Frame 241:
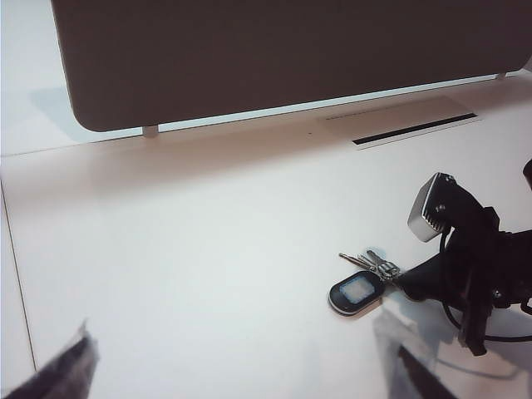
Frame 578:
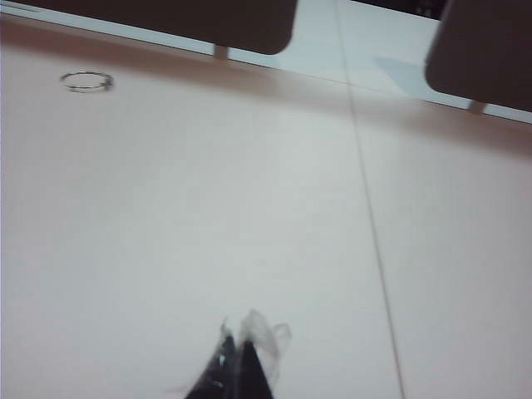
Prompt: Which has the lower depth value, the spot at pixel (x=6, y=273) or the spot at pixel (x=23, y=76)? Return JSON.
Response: {"answer": "spot at pixel (x=6, y=273)"}

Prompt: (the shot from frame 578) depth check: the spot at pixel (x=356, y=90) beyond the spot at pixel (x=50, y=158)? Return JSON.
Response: {"answer": true}

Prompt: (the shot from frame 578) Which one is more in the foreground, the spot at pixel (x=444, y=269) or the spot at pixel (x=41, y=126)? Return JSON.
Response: {"answer": "spot at pixel (x=444, y=269)"}

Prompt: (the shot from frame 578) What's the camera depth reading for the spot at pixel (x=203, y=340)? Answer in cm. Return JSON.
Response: {"answer_cm": 22.1}

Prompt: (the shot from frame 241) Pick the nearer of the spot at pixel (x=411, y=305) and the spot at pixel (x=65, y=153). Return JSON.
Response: {"answer": "spot at pixel (x=411, y=305)"}

